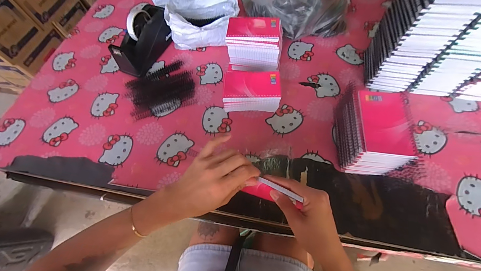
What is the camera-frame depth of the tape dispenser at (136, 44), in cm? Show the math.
Opposite edges: (162, 7), (122, 72)
Physical size across the line of sight: about 21.9 cm
Size in the image = sqrt((162 - 122)^2 + (72 - 7)^2) = 76 px
Focal length: about 210 px
Depth = focal length * physical size / size in the image = 210 * 21.9 / 76 = 60.5 cm
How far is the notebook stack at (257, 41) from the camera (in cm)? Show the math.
Opposite edges: (225, 42), (282, 42)
Physical size across the line of sight: about 15.2 cm
Size in the image = 282 - 225 = 57 px
Depth = focal length * physical size / size in the image = 210 * 15.2 / 57 = 56.0 cm
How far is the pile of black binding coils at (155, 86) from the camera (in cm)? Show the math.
Opposite edges: (128, 97), (191, 72)
Physical size across the line of sight: about 19.1 cm
Size in the image = sqrt((191 - 128)^2 + (97 - 72)^2) = 68 px
Depth = focal length * physical size / size in the image = 210 * 19.1 / 68 = 59.0 cm
